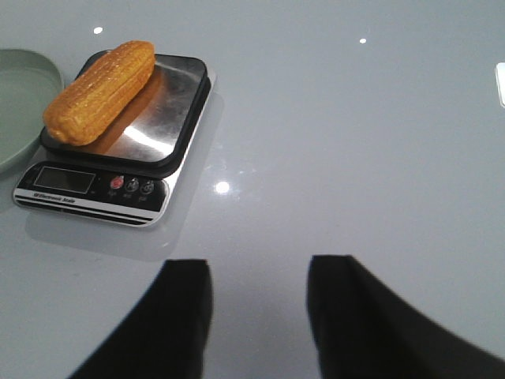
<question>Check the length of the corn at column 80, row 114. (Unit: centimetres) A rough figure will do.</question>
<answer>13 centimetres</answer>
